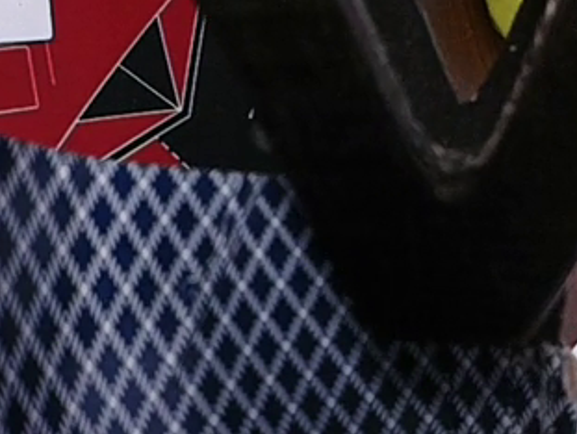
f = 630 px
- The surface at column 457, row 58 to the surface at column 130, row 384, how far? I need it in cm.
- 48 centimetres.
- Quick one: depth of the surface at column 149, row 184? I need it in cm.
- 5 centimetres.
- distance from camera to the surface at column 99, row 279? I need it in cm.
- 5 centimetres.
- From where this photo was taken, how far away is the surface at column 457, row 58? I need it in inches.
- 19 inches.
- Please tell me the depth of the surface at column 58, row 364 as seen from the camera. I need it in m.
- 0.05 metres.
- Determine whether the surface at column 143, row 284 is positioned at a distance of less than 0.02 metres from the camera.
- No.
